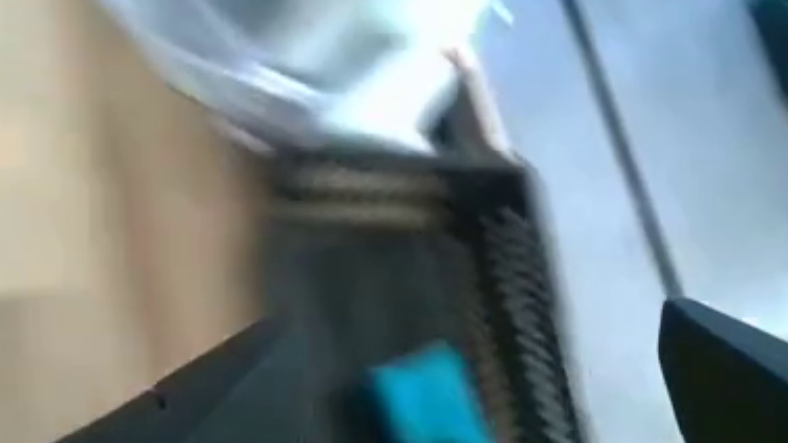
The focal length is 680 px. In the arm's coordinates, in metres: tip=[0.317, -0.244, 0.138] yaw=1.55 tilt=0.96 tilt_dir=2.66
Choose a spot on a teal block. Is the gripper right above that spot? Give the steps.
Teal block: pixel (429, 408)
Spot straight below the gripper: (230, 433)
Gap right in the image ≈ 0.062 m
Gap up in the image ≈ 0.011 m
Image right, in the arm's axes = (cos(yaw), sin(yaw)) = (cos(1.55), sin(1.55)) = (0.021, 1.000)
Image up, in the arm's axes = (-sin(yaw), cos(yaw)) = (-1.000, 0.021)
Move = gap right × image right + gap up × image up = 0.062 × (0.021, 1.000) + 0.011 × (-1.000, 0.021) = (-0.010, 0.062) m
Target = tip + move = (0.317, -0.244) + (-0.010, 0.062) = (0.307, -0.182) m
Length of the move = √((-0.010)² + 0.062²) = 0.063 m
Lined up (within 0.02 m)? 0.063 ≥ 0.02, so no
